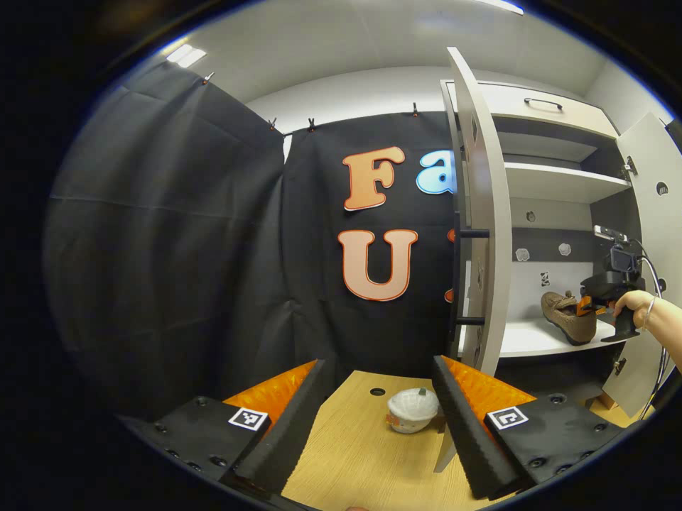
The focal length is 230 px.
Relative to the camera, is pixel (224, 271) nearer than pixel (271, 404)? no
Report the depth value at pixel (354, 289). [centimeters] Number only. 104
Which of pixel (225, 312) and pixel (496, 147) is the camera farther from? pixel (225, 312)
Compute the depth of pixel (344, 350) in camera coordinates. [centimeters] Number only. 104
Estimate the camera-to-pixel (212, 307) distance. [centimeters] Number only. 71
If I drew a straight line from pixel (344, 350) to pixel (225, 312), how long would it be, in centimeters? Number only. 61
